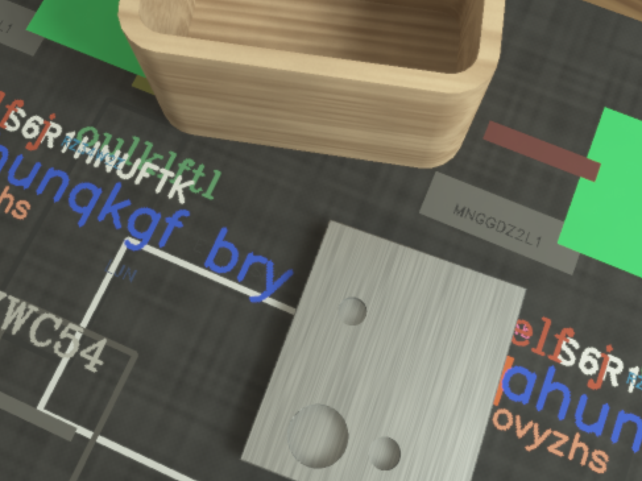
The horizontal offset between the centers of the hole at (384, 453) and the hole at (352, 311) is 0.054 metres.
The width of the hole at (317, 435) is 0.023 metres.
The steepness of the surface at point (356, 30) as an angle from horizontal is 0°.
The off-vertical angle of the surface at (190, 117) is 0°.
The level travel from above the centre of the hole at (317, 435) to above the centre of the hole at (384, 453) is 0.025 metres.
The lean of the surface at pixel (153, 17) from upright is 0°.
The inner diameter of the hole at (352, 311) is 0.011 metres.
